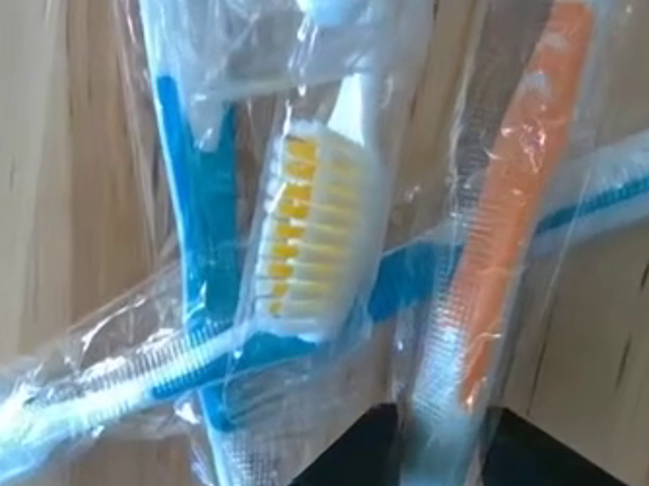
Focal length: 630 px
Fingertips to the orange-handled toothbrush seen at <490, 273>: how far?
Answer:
3.1cm
